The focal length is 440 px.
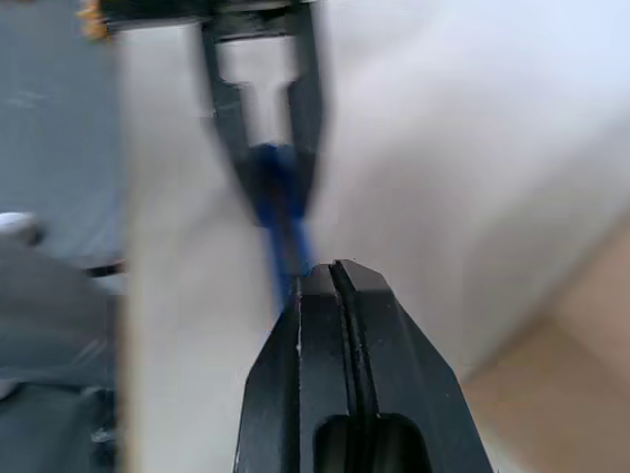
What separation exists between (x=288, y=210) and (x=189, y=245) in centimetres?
4.0

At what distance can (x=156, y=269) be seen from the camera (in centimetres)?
15.5

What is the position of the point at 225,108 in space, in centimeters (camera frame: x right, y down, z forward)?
(-2.9, -4.1, 13.9)

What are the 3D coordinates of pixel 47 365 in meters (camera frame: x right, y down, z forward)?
(-0.221, 0.106, 0.354)

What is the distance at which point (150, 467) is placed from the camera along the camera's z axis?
118 mm

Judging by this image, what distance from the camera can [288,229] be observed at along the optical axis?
149mm

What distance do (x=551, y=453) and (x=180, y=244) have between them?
13.4cm

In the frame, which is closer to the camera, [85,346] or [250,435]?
[250,435]

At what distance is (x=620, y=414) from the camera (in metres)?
0.092

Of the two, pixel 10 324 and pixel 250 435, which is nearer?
pixel 250 435

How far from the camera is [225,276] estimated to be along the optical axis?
0.153 m

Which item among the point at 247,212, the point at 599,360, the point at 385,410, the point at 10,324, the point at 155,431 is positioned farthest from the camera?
the point at 10,324

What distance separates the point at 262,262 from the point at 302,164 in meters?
0.037

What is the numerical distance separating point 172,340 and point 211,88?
0.268ft

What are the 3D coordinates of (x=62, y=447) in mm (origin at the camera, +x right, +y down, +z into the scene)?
(-438, 367, 742)

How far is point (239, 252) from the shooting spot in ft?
0.520

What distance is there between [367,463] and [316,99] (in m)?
0.115

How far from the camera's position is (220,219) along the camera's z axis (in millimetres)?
166

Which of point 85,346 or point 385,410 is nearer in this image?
point 385,410

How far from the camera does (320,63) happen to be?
143mm

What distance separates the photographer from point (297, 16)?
0.139m

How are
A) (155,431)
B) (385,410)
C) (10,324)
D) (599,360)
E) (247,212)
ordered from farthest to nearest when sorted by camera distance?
(10,324) > (247,212) > (155,431) > (599,360) > (385,410)
